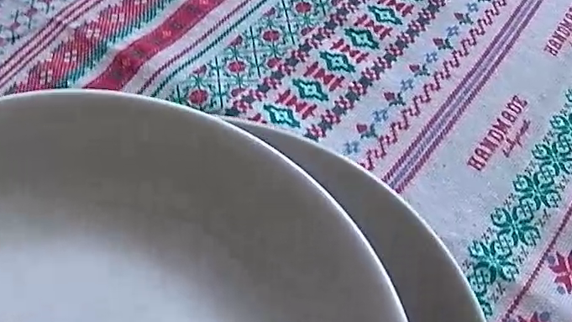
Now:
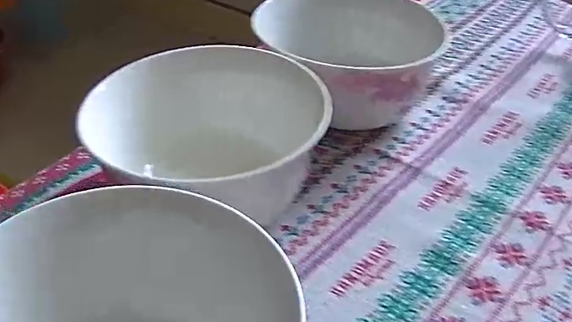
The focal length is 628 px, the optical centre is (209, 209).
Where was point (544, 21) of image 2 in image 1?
out of view
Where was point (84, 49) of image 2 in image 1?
out of view
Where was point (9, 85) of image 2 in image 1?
out of view
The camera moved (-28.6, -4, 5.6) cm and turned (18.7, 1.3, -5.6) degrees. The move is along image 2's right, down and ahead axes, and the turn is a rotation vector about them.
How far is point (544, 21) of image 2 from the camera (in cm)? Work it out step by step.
Match in image 1: out of view, so can't triangulate
Depth: about 44.0 cm
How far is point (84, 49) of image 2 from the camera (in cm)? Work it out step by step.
Match in image 1: out of view, so can't triangulate
Depth: about 161.3 cm
